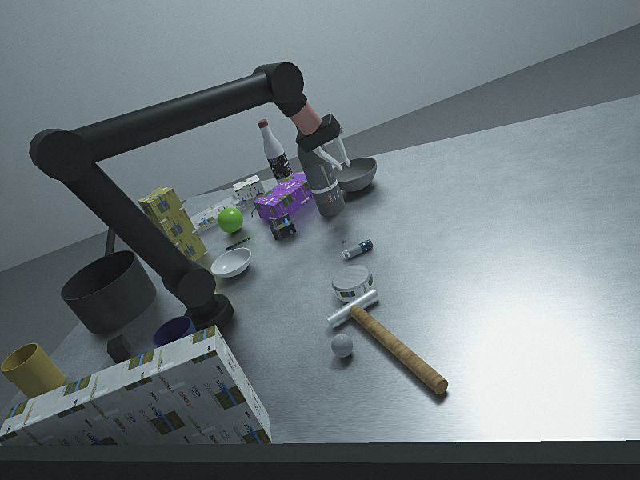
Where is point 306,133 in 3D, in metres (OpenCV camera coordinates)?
(-0.033, -0.249, 1.113)

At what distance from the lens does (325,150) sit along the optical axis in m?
1.240

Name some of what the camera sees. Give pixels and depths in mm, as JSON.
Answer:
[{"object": "box", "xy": [282, 227], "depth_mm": 1283}, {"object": "can", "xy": [352, 282], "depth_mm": 959}]

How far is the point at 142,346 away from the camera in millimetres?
1081

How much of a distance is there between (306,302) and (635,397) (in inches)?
23.56

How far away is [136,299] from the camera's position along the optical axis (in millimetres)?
1191

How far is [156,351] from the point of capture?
681 millimetres

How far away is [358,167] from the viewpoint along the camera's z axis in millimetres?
1449

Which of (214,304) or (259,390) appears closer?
(259,390)

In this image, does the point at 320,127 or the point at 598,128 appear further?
the point at 598,128

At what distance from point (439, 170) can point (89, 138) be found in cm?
88.3

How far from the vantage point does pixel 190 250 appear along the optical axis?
1334 millimetres

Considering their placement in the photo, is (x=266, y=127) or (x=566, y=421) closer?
(x=566, y=421)

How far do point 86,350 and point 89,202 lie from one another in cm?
47.2

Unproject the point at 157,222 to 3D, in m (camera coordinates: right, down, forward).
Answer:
(-0.437, -0.046, 1.279)

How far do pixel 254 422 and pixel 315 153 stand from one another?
2.220ft

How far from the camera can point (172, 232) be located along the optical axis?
4.230 ft

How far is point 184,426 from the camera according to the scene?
2.266 feet
